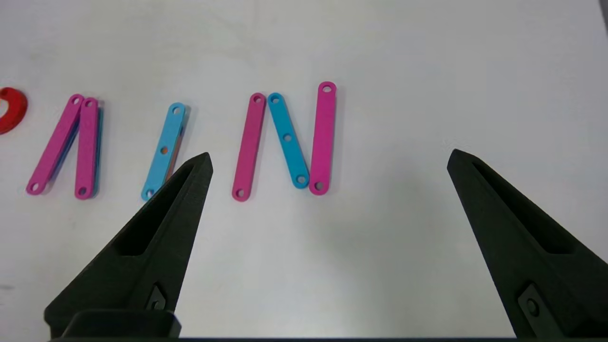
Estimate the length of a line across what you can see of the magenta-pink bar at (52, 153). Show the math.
Physical size ≈ 12.8 cm
Endpoints: (32, 194), (81, 95)
Apparent size = sqrt((81 - 32)^2 + (194 - 95)^2) = 110 px
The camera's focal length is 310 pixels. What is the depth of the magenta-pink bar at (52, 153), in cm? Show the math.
Distance = focal length * physical size / apparent size = 310 * 12.8 / 110 = 36.1 cm
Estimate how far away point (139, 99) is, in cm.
38.1
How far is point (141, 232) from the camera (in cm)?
8.8
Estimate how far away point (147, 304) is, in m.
0.076
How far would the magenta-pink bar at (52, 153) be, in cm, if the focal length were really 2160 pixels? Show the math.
Distance = focal length * physical size / apparent size = 2160 * 12.8 / 110 = 251.3 cm
